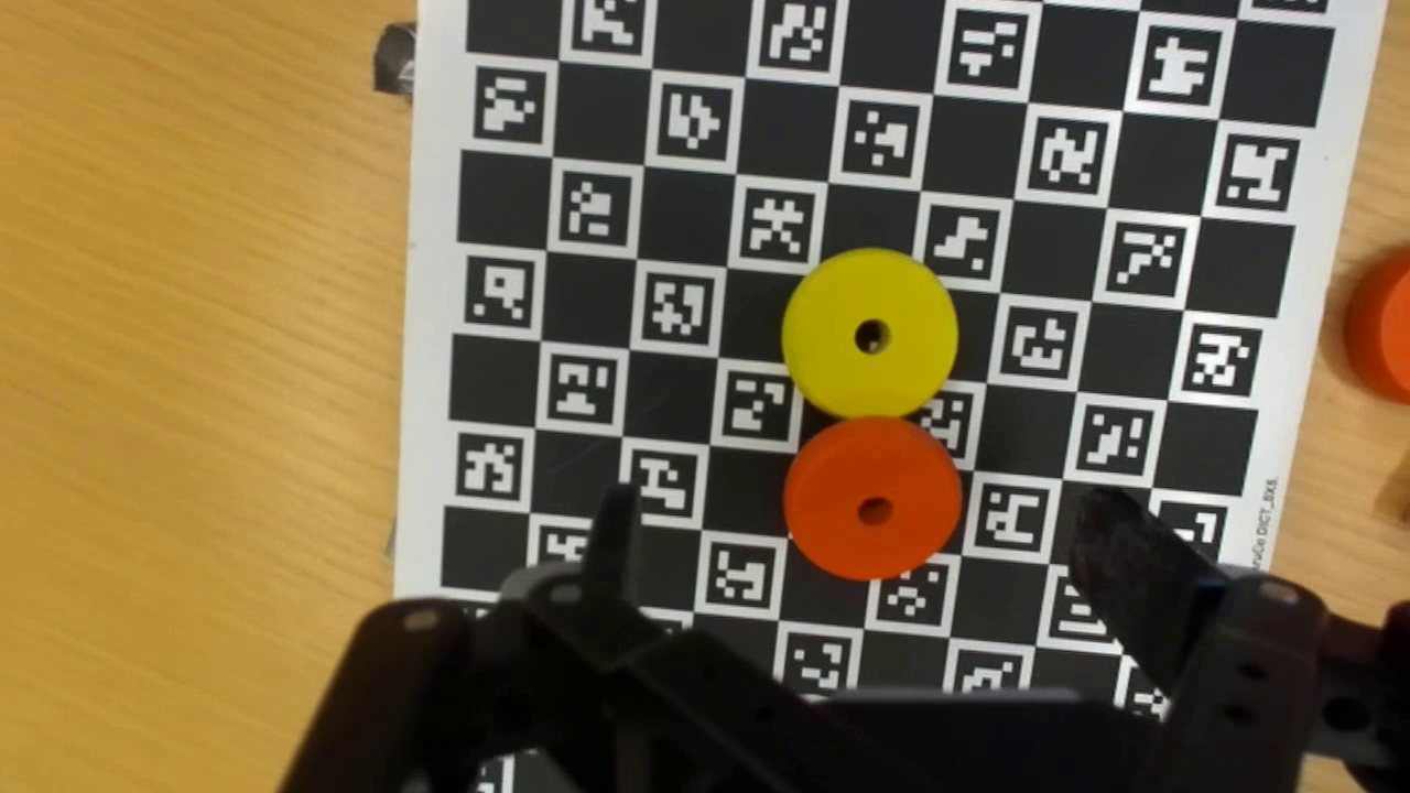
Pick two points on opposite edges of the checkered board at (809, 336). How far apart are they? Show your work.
Actual span ≈ 19.8 cm
Opposite edges: (407, 320), (1312, 357)
Apparent span = sqrt((1312 - 407)^2 + (357 - 320)^2) = 906 px
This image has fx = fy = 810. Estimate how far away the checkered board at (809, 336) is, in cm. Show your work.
Distance from the camera = focal length * actual span / apparent span = 810 * 19.8 / 906 = 17.7 cm
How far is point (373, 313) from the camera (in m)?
0.20
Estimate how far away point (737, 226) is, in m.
0.17
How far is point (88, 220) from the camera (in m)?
0.21
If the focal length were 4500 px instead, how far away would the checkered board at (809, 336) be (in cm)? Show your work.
Distance from the camera = focal length * actual span / apparent span = 4500 * 19.8 / 906 = 98.3 cm
